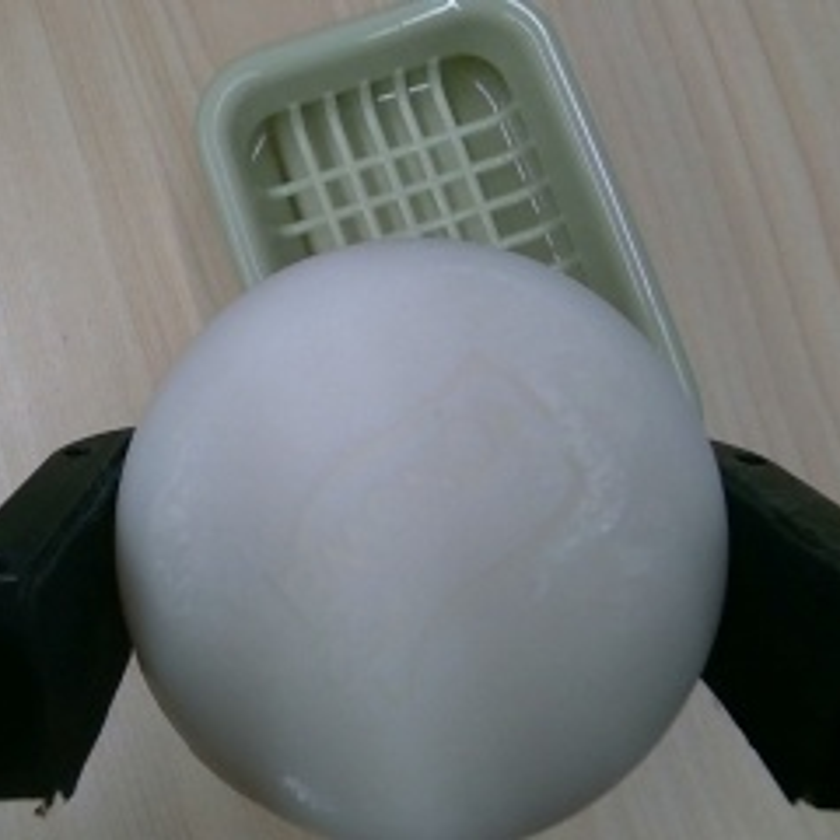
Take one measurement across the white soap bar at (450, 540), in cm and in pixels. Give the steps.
True span ~ 5.9 cm
Opposite edges: (120, 540), (722, 540)
Span in pixels = 722 - 120 = 602 px
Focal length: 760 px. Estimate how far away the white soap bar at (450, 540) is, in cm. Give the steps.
Depth = focal length * true span / span in pixels = 760 * 5.9 / 602 = 7.4 cm
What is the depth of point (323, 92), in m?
0.17
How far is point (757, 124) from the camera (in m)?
0.20
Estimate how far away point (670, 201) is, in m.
0.20
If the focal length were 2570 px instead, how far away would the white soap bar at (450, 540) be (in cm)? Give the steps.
Depth = focal length * true span / span in pixels = 2570 * 5.9 / 602 = 25.2 cm
